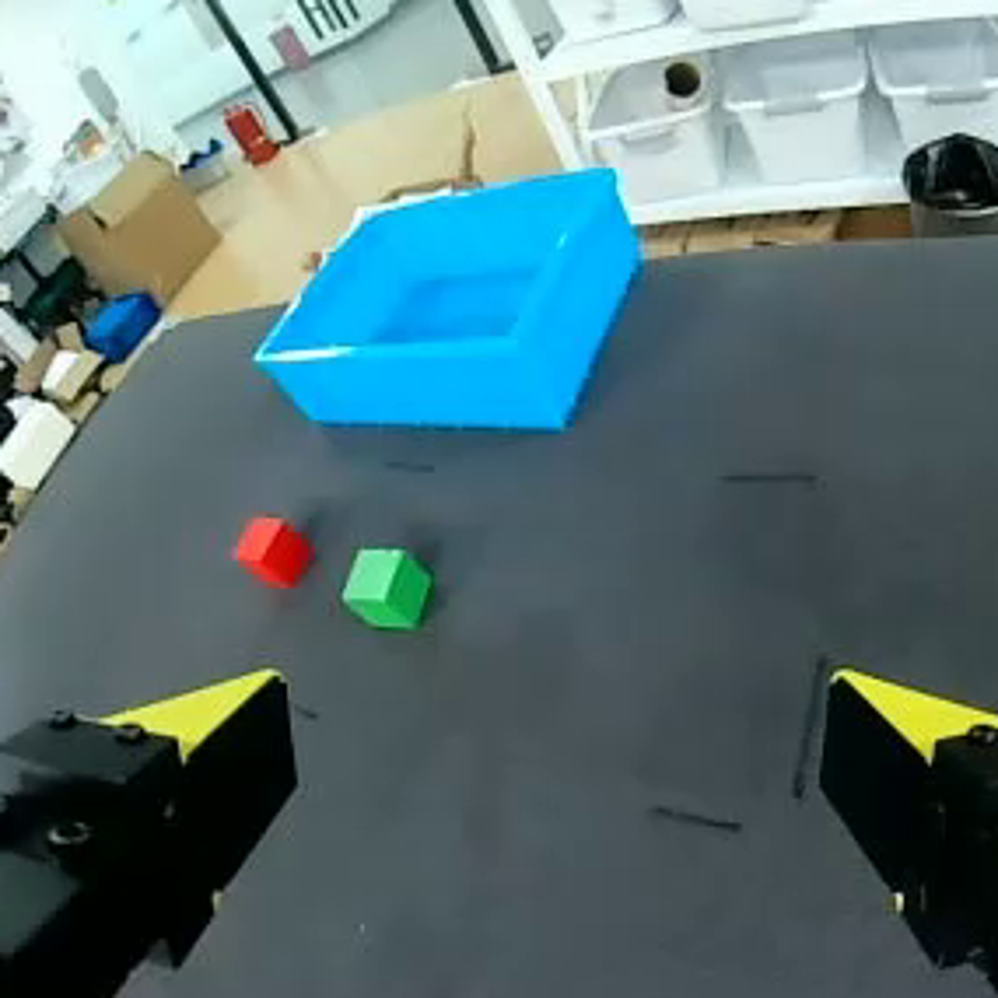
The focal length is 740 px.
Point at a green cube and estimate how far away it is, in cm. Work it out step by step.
Position in the image: (390, 586)
Edge pixels: (344, 588), (432, 588)
Span in pixels = 432 - 344 = 88 px
Physical span: about 4.5 cm
Distance = focal length * physical span / span in pixels = 740 * 4.5 / 88 = 37.8 cm
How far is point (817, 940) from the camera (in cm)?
19.8
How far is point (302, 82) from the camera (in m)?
3.68
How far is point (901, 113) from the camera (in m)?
1.27
